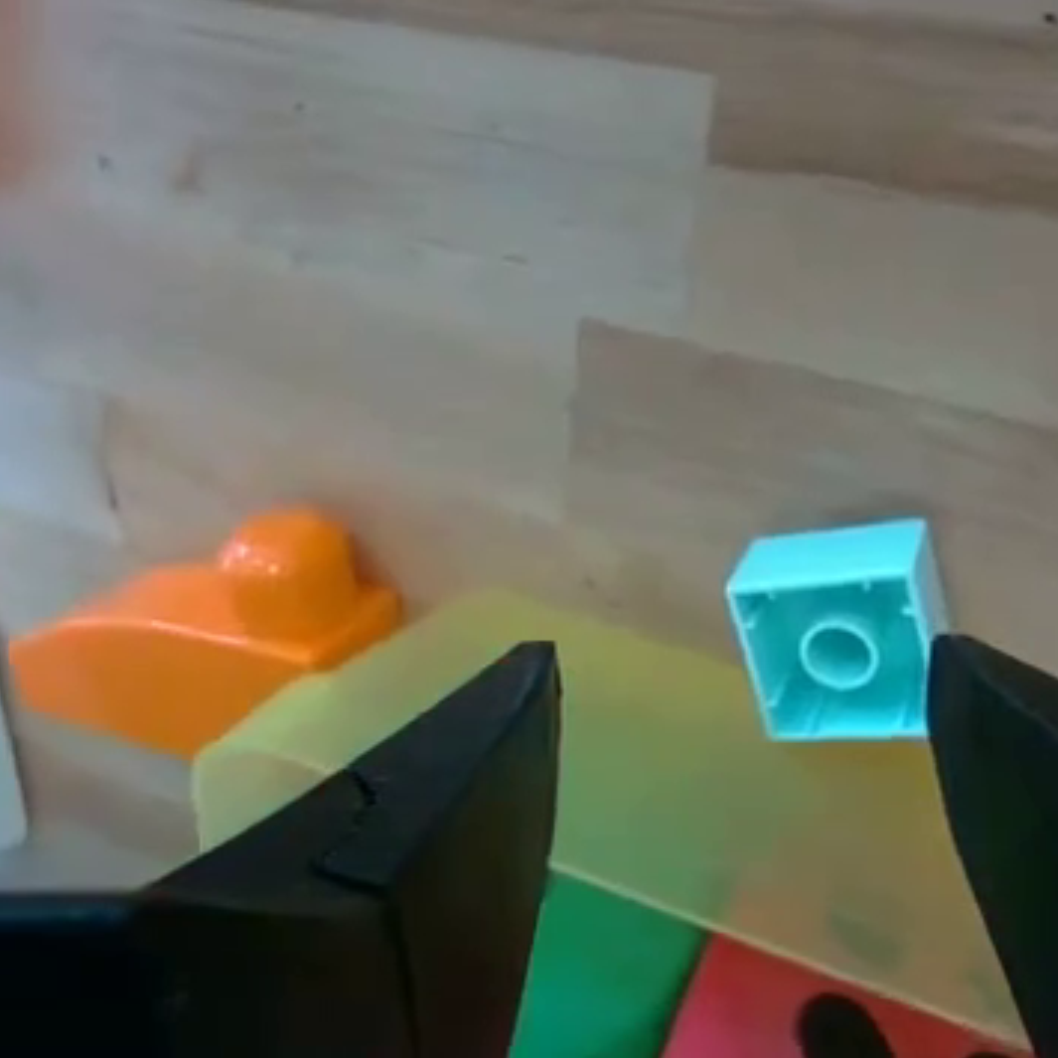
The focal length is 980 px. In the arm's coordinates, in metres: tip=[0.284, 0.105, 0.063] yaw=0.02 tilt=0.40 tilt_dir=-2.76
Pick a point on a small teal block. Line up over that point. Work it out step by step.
Small teal block: at (832, 630)
Going straight down, the gripper lands at: (889, 456)
Offset right in the picture: about -0.003 m
Offset up in the picture: about -0.025 m
Picture right, in the arm's axes = (cos(yaw), sin(yaw)) = (cos(0.02), sin(0.02)) = (1.000, 0.020)
Picture up, in the arm's axes = (-sin(yaw), cos(yaw)) = (-0.020, 1.000)
Move = offset right * picture right + offset up * picture up = -0.003 * (1.000, 0.020) + (-0.025) * (-0.020, 1.000) = (-0.003, -0.025) m
Goal = tip + move = (0.284, 0.105) + (-0.003, -0.025) = (0.281, 0.080) m
Distance to move = sqrt((-0.003)^2 + (-0.025)^2) = 0.025 m
Lined up before moving (within 0.02 m)? 0.025 >= 0.02, so no
